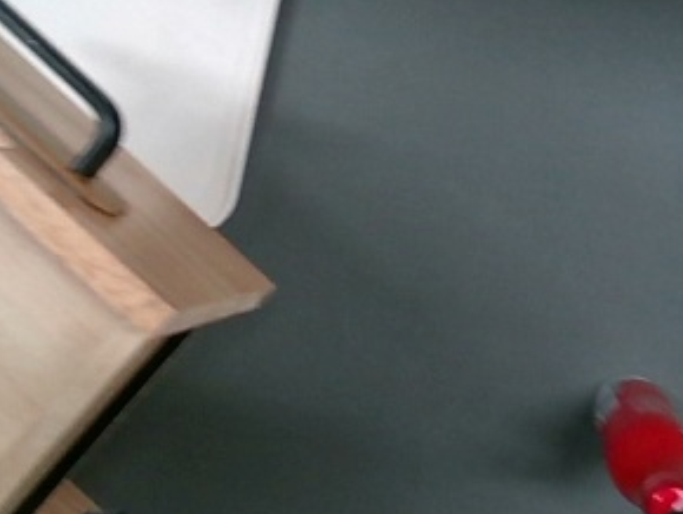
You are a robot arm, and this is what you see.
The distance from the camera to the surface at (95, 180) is 0.395 metres.
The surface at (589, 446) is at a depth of 0.621 metres.
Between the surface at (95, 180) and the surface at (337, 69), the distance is 0.273 metres.
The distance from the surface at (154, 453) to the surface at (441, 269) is 0.248 metres.
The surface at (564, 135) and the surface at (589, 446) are 0.216 metres apart.
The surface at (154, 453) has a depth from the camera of 0.680 metres.
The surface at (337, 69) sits 0.629 metres from the camera.
